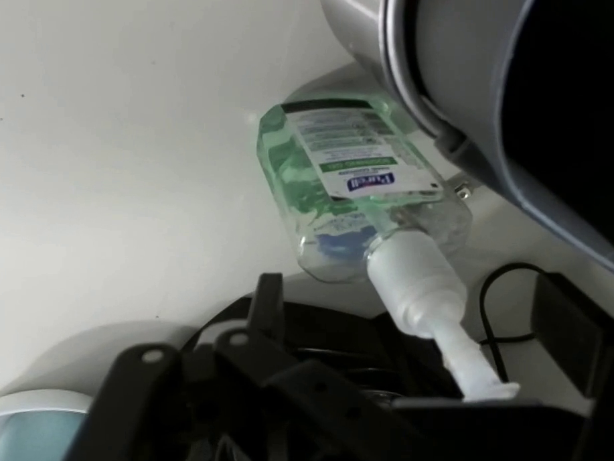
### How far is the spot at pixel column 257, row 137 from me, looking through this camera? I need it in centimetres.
26.2 centimetres

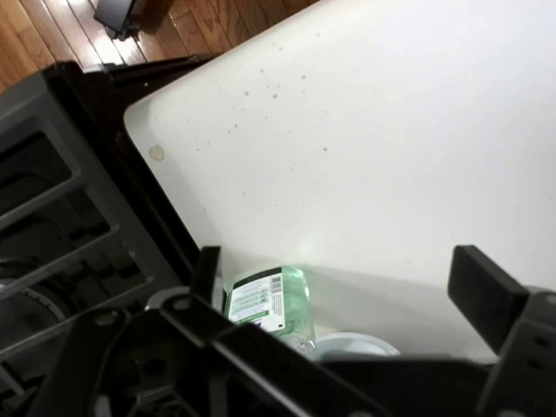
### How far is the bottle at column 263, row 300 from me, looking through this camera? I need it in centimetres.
31.9 centimetres

